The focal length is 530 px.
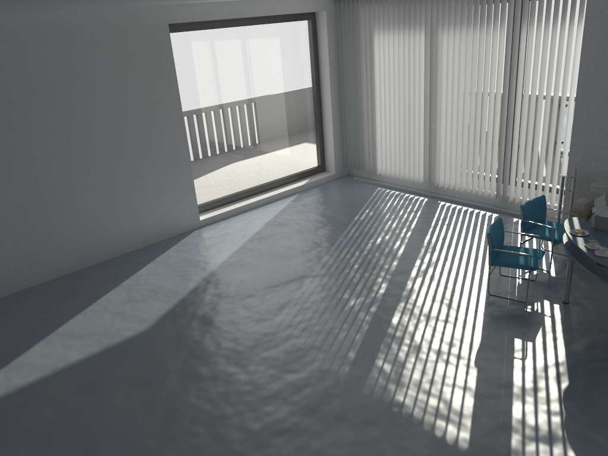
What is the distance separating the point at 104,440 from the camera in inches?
161

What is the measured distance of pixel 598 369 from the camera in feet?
14.5

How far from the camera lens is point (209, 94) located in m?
8.16

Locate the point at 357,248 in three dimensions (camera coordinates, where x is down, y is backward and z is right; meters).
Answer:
(0.27, -7.03, 0.71)

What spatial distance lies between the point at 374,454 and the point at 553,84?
5.83 m

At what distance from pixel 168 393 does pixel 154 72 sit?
176 inches

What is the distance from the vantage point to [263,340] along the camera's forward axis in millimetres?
5196

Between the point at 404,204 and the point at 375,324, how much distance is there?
11.6ft

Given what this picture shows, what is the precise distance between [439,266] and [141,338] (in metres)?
3.50

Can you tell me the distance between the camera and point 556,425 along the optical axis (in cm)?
388

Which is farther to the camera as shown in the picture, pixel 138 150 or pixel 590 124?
pixel 138 150

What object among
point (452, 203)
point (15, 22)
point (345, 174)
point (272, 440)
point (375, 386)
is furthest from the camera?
point (345, 174)

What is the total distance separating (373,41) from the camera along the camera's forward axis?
862cm

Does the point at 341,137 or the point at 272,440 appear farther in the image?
the point at 341,137

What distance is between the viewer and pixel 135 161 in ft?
23.8

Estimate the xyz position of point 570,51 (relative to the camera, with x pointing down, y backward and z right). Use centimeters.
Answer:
(-221, -657, 333)

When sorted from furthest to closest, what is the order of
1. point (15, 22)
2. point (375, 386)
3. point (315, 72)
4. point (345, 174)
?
1. point (345, 174)
2. point (315, 72)
3. point (15, 22)
4. point (375, 386)

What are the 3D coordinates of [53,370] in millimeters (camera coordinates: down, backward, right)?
(1352, -5006, -2385)

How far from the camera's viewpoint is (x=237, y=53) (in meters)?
8.33

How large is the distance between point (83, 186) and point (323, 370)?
13.6 feet

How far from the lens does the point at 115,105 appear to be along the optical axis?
6894 millimetres

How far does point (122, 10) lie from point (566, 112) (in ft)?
19.9

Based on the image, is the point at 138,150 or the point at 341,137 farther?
the point at 341,137
